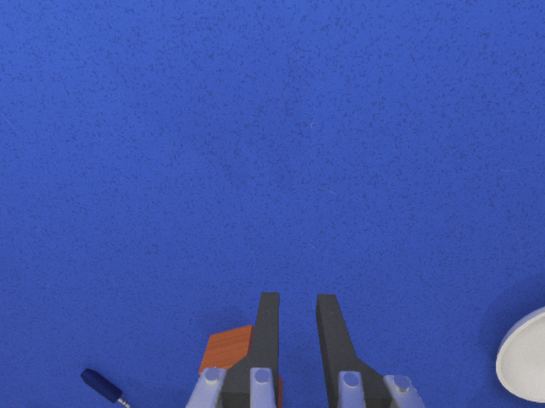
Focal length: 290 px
Compared with the spot at (79, 247), the plug @ (103, 387) is farther from the lens by 0.043 metres.
The depth at the spot at (361, 251) is 0.185 metres.
The photo places the spot at (17, 165) at a depth of 0.177 metres.
Relative to the camera, the spot at (385, 81) sits at a depth of 0.147 metres.
